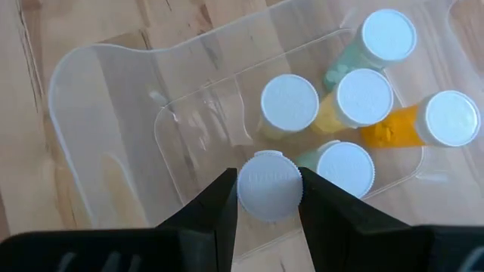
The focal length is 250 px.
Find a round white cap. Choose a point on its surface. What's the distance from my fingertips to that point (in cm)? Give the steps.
Where the fingertips would meet: pixel (270, 177), depth ~ 10.9 cm
Round white cap: pixel (290, 100), depth ~ 10.8 cm
Forward = object depth - fingertip depth = 10.8 - 10.9 = -0.1 cm
Right of the fingertips ~ 0.8 cm
Down from the fingertips ~ -3.4 cm
Total distance = sqrt(forward**2 + right**2 + down**2) = sqrt((-0.1)**2 + 0.8**2 + (-3.4)**2) = 3.5 cm
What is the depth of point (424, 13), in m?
0.187
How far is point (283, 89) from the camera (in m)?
0.108
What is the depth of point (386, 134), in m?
0.151
